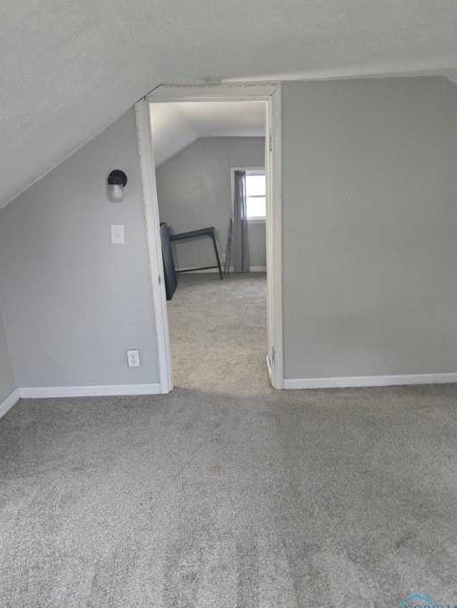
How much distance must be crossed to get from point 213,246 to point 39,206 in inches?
163

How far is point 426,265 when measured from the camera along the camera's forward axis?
7.85 feet

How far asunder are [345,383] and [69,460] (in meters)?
1.78

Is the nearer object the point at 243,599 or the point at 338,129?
the point at 243,599

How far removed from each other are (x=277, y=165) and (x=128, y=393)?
1.80 metres

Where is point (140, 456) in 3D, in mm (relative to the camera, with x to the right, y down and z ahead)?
(-464, 811, 1998)

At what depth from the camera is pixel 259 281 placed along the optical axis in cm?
566

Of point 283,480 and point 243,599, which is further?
point 283,480

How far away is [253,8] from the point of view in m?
1.13

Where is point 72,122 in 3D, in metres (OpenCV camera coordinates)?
(-0.72, -0.84, 1.72)

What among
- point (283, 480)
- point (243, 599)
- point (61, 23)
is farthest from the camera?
point (283, 480)

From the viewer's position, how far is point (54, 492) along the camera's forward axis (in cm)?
178

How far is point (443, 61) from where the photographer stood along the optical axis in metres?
1.77

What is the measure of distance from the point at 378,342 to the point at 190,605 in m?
1.87

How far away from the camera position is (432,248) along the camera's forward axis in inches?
93.0

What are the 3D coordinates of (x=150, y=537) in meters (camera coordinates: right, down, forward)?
(-0.31, 0.94, 1.52)

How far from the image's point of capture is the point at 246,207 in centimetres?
612

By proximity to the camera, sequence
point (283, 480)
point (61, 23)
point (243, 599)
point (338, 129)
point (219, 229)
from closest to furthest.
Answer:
point (61, 23), point (243, 599), point (283, 480), point (338, 129), point (219, 229)

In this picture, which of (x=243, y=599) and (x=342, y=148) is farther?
(x=342, y=148)

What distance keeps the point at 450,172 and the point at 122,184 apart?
77.9 inches

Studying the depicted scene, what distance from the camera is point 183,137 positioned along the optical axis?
4.93m

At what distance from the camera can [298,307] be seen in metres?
2.48

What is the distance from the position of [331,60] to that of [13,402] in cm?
277
